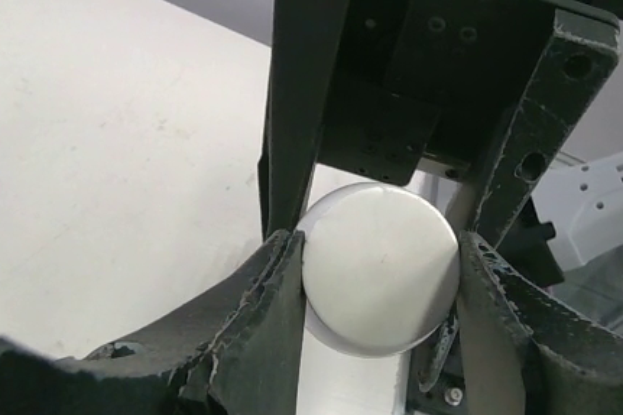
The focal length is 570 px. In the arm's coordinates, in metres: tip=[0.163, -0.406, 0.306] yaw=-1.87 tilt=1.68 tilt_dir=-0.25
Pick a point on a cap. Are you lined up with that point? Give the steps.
Cap: at (380, 271)
Spot straight below the gripper: (384, 244)
Error right in the image ≈ -0.002 m
Error up in the image ≈ -0.013 m
Image right, in the arm's axes = (cos(yaw), sin(yaw)) = (cos(-1.87), sin(-1.87)) = (-0.295, -0.956)
Image up, in the arm's axes = (-sin(yaw), cos(yaw)) = (0.956, -0.295)
Move = error right × image right + error up × image up = -0.002 × (-0.295, -0.956) + (-0.013) × (0.956, -0.295) = (-0.012, 0.006) m
Target = tip + move = (0.163, -0.406) + (-0.012, 0.006) = (0.151, -0.400) m
Distance to move = √((-0.012)² + 0.006²) = 0.013 m
Lined up (within 0.02 m)? 0.013 < 0.02, so yes
